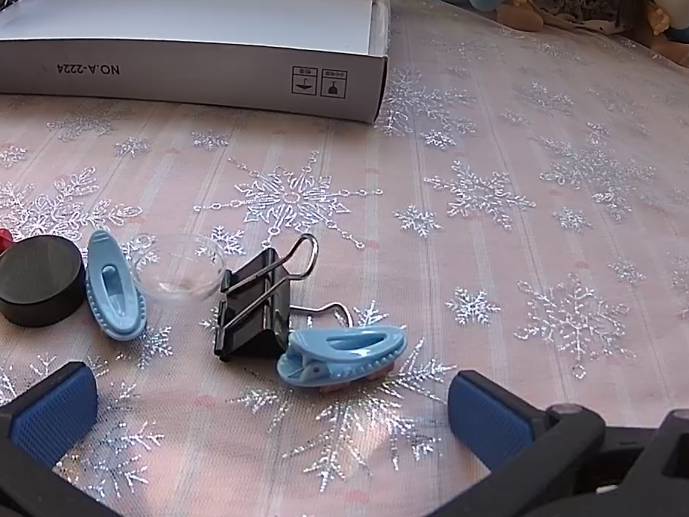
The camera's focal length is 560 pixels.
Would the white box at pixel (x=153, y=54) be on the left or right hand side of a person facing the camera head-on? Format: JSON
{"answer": "right"}
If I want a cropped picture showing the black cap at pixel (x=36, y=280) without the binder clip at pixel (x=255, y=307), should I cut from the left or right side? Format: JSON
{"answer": "right"}
